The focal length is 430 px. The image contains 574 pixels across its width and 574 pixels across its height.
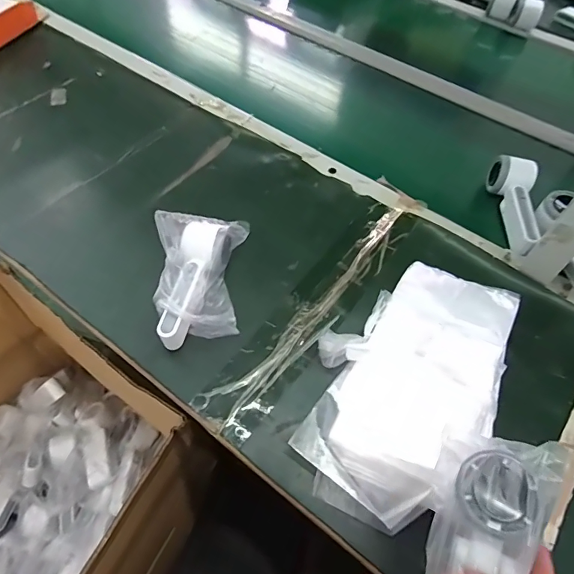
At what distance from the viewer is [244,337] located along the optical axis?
51.7 cm

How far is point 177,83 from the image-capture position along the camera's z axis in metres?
0.788

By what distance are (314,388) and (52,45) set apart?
0.844 metres

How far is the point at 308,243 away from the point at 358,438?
0.903 ft

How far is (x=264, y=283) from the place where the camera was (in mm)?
565

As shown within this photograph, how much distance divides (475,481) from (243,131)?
2.028 feet

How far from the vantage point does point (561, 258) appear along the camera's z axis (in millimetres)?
531

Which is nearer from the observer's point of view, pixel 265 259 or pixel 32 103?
pixel 265 259

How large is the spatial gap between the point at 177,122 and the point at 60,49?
1.081 feet

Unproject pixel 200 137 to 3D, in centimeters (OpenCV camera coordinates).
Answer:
(-14.4, -25.0, 71.6)

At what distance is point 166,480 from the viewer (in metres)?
0.572

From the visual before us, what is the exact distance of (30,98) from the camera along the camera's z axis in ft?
2.475

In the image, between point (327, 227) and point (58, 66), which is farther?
point (58, 66)

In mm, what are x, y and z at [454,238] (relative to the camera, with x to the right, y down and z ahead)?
(236, -69, 606)

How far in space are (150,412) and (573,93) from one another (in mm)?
1177

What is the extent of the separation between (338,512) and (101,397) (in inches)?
24.38

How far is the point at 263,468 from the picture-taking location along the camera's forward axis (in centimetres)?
43.5

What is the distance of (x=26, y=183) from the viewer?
2.103 feet

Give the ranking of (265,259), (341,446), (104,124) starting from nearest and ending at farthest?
(341,446) < (265,259) < (104,124)

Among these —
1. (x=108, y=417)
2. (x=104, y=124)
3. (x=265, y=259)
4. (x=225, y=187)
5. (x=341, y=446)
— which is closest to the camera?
(x=341, y=446)

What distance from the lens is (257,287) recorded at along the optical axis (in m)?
0.560

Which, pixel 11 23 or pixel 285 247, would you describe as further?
pixel 11 23

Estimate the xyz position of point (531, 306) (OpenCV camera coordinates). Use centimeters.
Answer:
(30.2, 2.4, 53.0)
